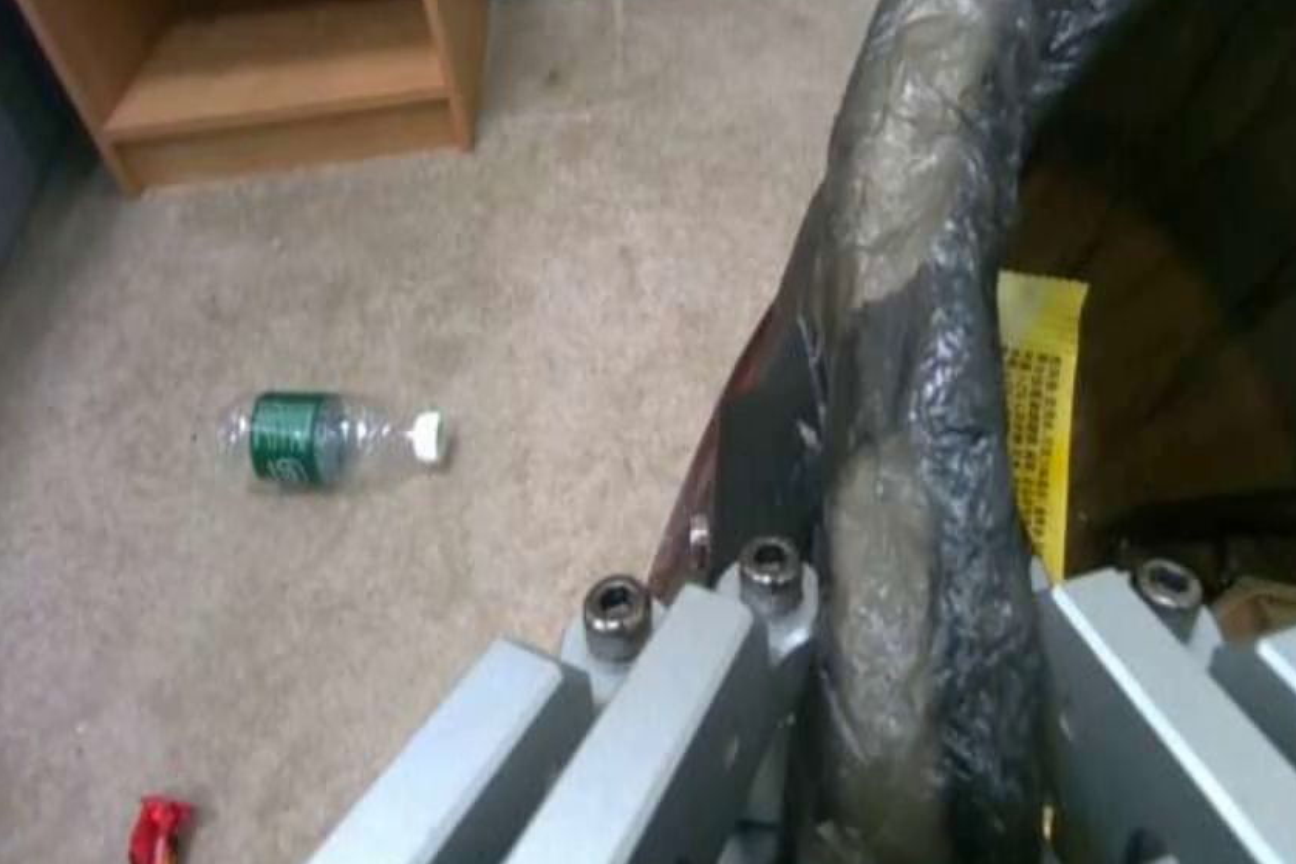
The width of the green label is 5.2 centimeters.
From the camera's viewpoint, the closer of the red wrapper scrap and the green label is the red wrapper scrap.
